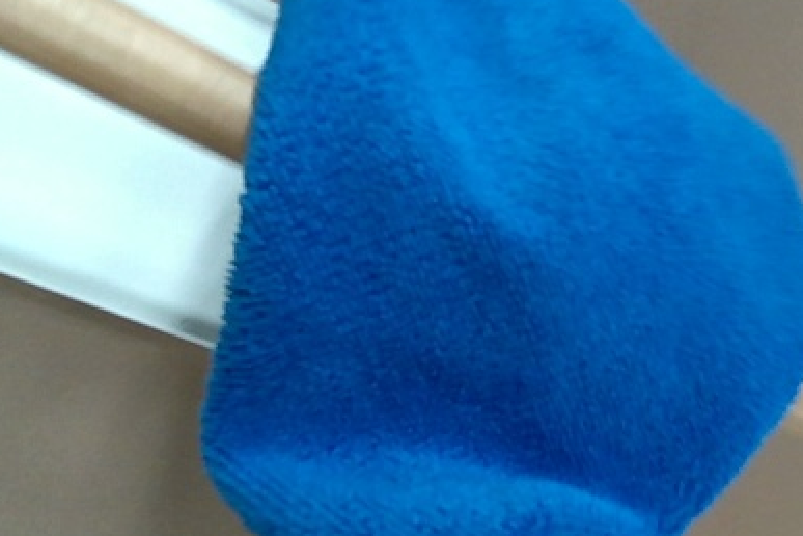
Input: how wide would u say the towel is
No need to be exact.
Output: roughly 10 centimetres
